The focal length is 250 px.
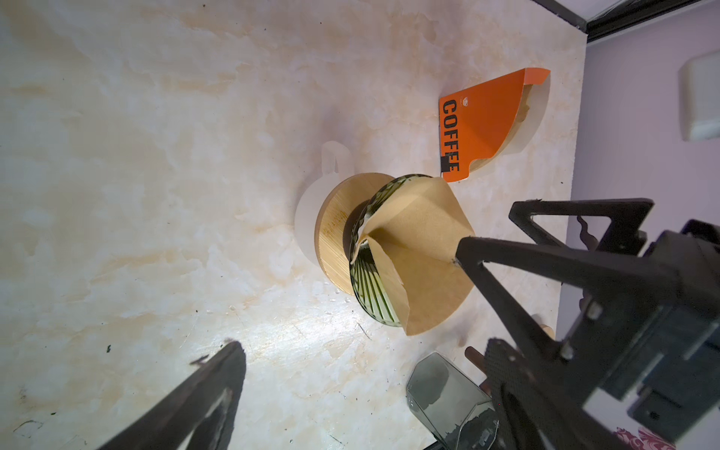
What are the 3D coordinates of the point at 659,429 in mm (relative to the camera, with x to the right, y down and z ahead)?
(118, 80, 100)

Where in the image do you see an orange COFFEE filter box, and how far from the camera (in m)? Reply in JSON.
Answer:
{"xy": [486, 125], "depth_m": 0.297}

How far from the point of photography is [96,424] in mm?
216

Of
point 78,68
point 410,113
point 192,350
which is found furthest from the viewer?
point 410,113

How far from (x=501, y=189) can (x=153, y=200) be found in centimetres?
48.0

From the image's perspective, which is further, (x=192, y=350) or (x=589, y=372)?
(x=192, y=350)

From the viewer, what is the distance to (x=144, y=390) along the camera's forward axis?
22.9cm

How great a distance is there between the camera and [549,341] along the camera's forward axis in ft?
0.39

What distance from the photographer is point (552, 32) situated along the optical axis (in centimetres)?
46.4

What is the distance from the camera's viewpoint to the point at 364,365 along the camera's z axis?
13.46 inches

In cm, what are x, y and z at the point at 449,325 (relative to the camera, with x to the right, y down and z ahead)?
(14.0, 17.1, 41.3)

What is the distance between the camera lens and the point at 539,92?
282 mm

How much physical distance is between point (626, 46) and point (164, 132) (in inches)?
32.21

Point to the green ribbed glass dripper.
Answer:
(370, 288)

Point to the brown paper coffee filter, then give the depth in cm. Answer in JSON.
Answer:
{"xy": [421, 241], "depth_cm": 20.2}

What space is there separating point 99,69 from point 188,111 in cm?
6.0

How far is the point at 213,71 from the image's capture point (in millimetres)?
228

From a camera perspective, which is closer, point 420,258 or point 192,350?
point 420,258

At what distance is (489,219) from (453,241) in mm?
288

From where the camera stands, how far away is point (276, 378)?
11.27 inches
